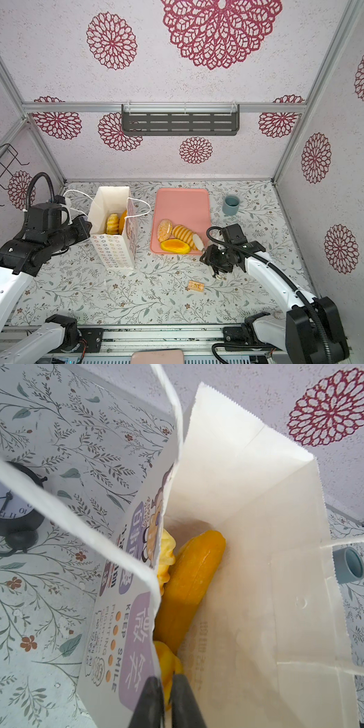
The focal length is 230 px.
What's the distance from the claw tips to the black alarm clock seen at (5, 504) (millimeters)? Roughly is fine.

320 mm

